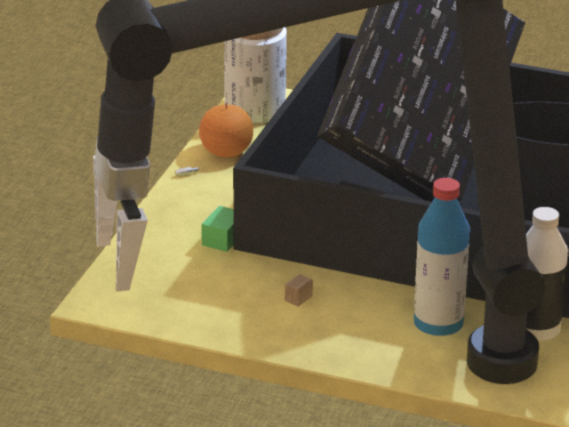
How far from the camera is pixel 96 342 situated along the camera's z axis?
2.579 meters

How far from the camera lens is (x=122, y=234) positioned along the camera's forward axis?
2.189m

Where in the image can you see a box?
[408, 95]

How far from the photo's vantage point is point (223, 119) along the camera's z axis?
2.873m

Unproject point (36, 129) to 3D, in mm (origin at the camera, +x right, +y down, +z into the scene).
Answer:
(-548, -185, 4711)

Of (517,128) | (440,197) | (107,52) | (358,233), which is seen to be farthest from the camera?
(517,128)

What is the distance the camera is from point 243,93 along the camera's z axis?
2.965 m

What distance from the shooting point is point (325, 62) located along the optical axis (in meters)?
2.914

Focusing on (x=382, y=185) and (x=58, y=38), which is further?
(x=58, y=38)

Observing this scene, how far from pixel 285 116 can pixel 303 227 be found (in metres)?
0.193

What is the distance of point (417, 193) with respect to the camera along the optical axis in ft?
8.761

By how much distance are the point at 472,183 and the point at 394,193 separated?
0.358 feet

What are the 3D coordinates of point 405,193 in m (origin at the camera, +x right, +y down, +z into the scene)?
(0.161, -0.027, 2.831)

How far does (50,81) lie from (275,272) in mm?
2326

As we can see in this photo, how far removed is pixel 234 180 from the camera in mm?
2660

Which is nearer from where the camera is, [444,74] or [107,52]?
[107,52]

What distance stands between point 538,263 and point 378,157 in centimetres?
25.6

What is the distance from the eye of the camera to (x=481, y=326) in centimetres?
251.0
